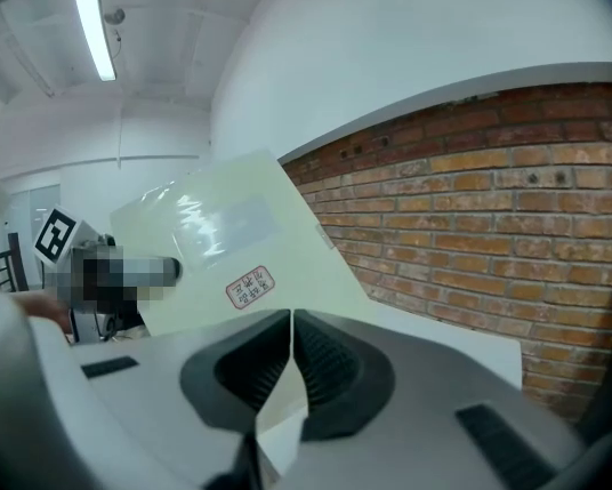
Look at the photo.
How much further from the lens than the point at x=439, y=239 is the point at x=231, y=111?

Roughly 0.90 meters farther from the camera.

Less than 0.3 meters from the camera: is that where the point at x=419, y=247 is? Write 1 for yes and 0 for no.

0

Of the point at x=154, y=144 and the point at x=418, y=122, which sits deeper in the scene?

the point at x=154, y=144

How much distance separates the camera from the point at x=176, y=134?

Around 1.99 meters.

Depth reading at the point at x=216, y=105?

I'd estimate 1.90 meters.

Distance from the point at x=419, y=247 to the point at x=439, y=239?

It comes to 0.07 meters.

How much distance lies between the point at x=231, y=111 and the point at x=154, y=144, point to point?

About 1.66 meters apart.

